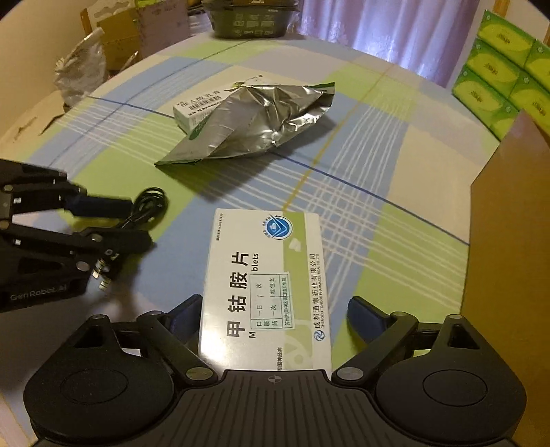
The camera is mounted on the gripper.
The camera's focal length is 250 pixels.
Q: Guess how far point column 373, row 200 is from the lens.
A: 21.9 centimetres
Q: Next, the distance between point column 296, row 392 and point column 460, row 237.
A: 23.9 centimetres
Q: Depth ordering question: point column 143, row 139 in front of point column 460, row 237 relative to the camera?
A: no
